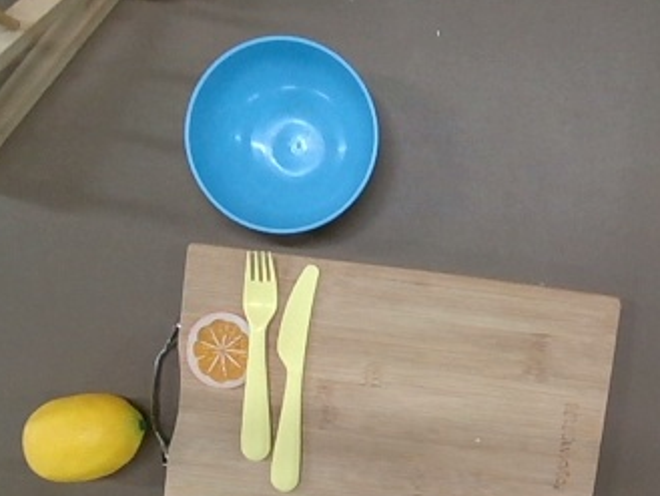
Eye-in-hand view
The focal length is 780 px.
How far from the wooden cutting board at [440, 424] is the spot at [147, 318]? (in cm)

24.2 cm.

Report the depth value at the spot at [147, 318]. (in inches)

24.7 in.

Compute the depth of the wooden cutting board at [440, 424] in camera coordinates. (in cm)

57.3 cm.

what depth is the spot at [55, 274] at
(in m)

0.640 m.

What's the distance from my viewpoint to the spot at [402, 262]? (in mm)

596 mm.

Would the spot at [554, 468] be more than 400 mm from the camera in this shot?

Yes.

